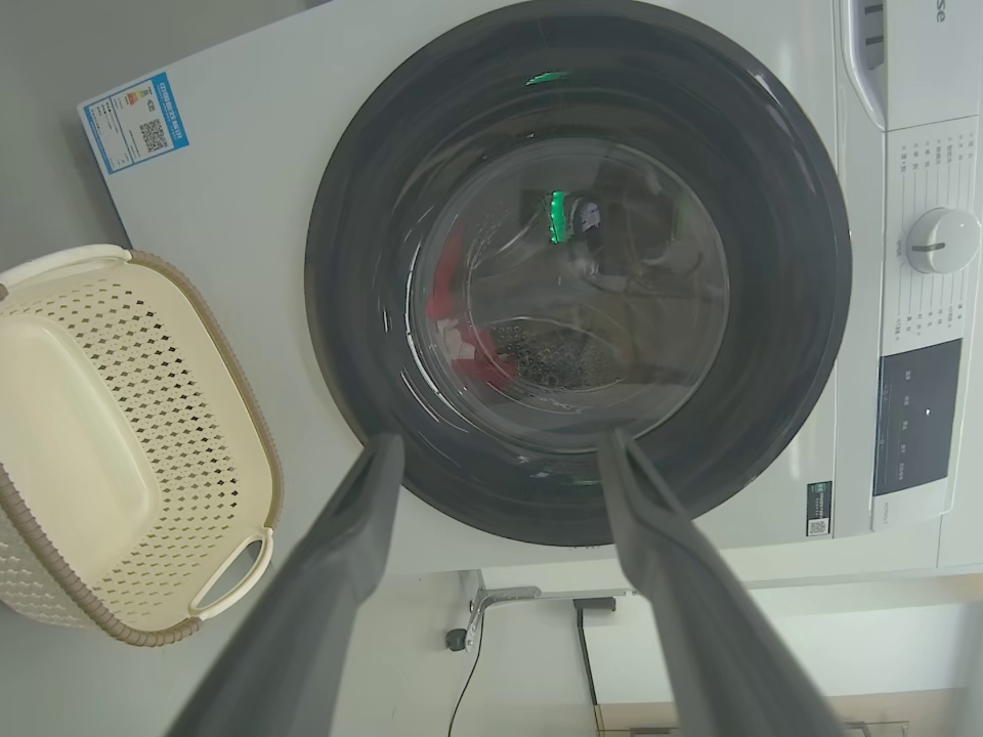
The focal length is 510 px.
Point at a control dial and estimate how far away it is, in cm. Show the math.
Position in the image: (947, 228)
Opposite edges: (908, 241), (979, 241)
Apparent span = 979 - 908 = 71 px
Physical span: about 5.3 cm
Depth = focal length * physical span / apparent span = 510 * 5.3 / 71 = 38.1 cm
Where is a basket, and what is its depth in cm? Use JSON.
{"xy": [65, 421], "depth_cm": 42.2}
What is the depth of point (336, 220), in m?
0.404
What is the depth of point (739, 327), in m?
0.416
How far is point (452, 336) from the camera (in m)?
0.501
